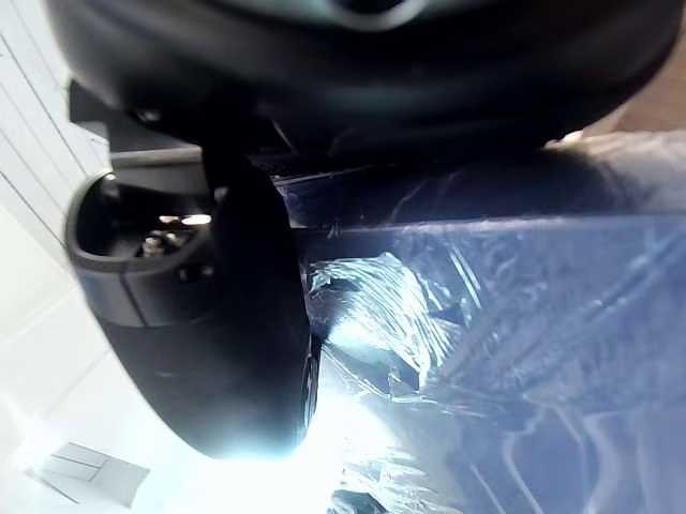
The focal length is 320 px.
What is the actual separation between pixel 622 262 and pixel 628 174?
0.046ft

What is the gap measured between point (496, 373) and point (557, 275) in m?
0.03

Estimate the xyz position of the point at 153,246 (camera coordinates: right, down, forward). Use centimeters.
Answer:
(-2.5, -0.2, 4.1)

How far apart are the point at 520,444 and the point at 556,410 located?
19 millimetres

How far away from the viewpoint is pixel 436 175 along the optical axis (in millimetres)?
62

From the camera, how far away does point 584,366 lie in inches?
2.39

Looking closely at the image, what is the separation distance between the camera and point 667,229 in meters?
0.05

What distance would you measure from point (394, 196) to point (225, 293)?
35mm

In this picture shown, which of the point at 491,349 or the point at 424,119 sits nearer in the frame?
the point at 424,119

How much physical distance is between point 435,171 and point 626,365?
0.05 m

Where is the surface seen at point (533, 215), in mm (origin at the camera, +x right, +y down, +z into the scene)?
(28, -7, 50)

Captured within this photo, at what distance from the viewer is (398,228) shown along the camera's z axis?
0.210 feet

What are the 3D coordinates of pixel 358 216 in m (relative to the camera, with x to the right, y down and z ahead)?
(0.002, -0.009, 0.063)

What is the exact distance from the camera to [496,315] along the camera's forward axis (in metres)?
0.06

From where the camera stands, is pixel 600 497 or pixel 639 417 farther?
pixel 600 497

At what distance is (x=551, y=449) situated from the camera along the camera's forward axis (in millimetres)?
77

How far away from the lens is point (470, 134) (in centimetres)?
5.0

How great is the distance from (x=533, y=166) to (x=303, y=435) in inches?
3.25

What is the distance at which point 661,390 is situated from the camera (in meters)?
0.06

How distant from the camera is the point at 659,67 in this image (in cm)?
4.6

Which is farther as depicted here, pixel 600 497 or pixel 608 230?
pixel 600 497
